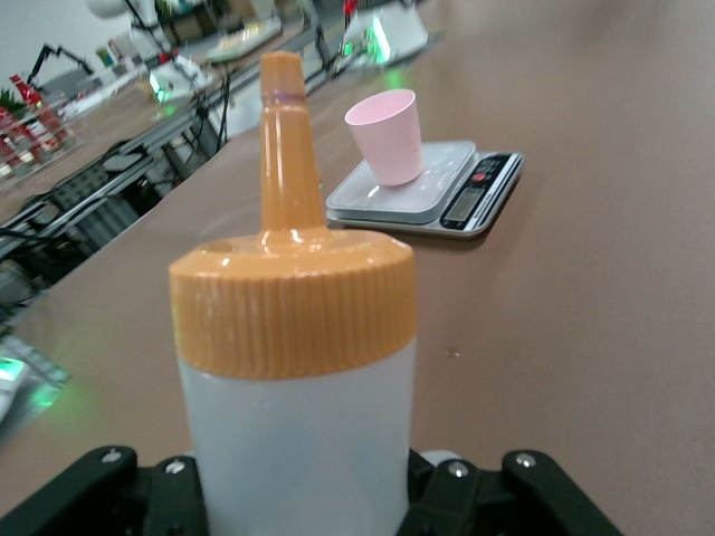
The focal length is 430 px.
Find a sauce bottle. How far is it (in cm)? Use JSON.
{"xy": [297, 380], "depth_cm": 7.7}
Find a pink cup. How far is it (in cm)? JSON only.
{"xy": [387, 136], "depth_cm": 43.8}
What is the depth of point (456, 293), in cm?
39.0
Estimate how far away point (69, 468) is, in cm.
9.5
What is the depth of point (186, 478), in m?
0.106
